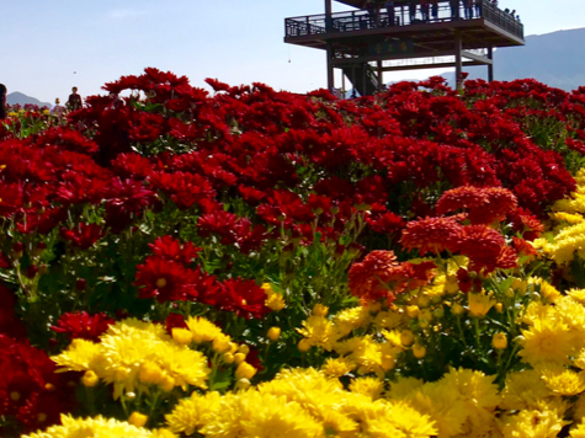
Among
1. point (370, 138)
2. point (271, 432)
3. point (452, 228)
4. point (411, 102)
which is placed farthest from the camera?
point (411, 102)

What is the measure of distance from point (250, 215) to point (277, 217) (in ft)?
1.94

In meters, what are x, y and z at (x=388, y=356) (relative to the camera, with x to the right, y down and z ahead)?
(0.30, 0.42, 2.08)

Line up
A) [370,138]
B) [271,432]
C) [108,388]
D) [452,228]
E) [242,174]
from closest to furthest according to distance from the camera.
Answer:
[271,432], [108,388], [452,228], [242,174], [370,138]

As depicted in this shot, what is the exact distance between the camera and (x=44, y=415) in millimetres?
1577

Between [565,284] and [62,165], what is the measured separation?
2414mm

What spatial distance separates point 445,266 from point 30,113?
6.36 m

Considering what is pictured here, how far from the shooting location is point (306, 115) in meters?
4.11

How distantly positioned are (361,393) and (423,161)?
6.16ft

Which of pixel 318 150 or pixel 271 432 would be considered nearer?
pixel 271 432

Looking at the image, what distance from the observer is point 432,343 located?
217 cm

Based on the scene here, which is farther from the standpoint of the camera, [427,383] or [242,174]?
[242,174]

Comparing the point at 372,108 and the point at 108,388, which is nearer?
the point at 108,388

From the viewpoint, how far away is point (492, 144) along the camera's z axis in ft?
15.5

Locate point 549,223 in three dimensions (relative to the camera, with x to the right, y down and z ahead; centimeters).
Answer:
(157, 3, 395)

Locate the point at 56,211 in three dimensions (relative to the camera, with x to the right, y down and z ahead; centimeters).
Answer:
(-80, -3, 238)

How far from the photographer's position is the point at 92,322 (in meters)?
1.74

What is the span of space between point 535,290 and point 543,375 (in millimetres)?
569

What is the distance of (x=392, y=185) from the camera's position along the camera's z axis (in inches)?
149

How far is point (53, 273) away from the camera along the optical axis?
2.50m

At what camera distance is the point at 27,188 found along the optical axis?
2.53 m

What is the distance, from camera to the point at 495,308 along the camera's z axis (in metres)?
2.21

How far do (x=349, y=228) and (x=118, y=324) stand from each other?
126cm
